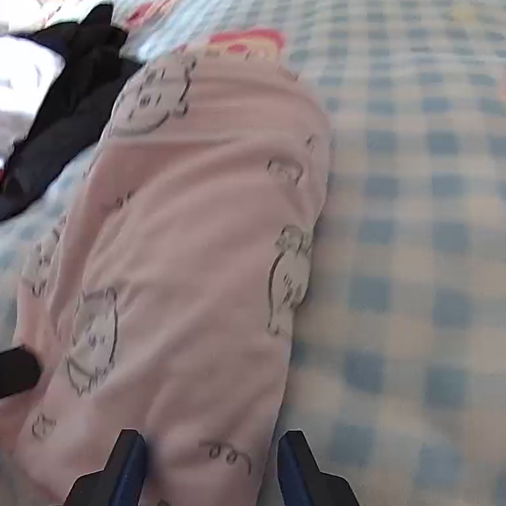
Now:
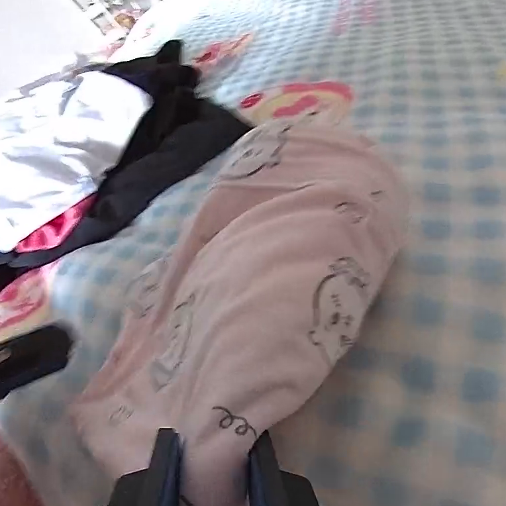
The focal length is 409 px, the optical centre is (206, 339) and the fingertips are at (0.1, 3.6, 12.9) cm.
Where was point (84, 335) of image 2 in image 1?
out of view
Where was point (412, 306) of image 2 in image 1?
[351, 284]
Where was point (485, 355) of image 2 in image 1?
[450, 347]
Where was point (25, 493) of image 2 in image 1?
out of view
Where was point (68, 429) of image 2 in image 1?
out of view
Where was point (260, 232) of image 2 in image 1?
[174, 198]
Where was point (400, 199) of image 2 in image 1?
[332, 144]
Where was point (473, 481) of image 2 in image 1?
out of view
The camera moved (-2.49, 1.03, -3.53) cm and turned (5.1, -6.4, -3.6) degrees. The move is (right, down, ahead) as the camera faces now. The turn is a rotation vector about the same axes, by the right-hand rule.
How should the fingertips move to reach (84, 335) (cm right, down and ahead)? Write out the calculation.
Same point in image 1: out of view, so can't triangulate
Depth by eye ≈ 27.1 cm
Right of the camera ≈ -8.3 cm
Down from the camera ≈ -0.2 cm
From the fingertips = (right, down, depth) - fingertips = (-8.3, -0.2, 27.1) - (0.1, 3.6, 12.9) = (-8.4, -3.8, 14.2) cm
Between the fingers? no
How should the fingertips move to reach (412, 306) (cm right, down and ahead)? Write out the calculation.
Same point in image 1: (351, 284)
Lens distortion: large, but it mostly cancels out here
Corrected for the turn = (351, 284) rotated by (-5.1, 6.4, 3.6) degrees = (406, 330)
Disparity in y = 330 - 306 = 24 px
Pixels from centre = 330 - 339 = -9 px
Depth = (focal length · move down - pixels from centre · move ahead) / disparity = (409 · 1.03 - (-9) · (-3.53)) / 24 = (421.27 - 31.77) / 24 = 389.5 / 24 = 16.2 cm
Right of the camera ≈ 9.0 cm
Down from the camera ≈ -1.4 cm
From the fingertips = (right, down, depth) - fingertips = (9.0, -1.4, 16.2) - (0.1, 3.6, 12.9) = (8.9, -5.0, 3.3) cm
Between the fingers? no
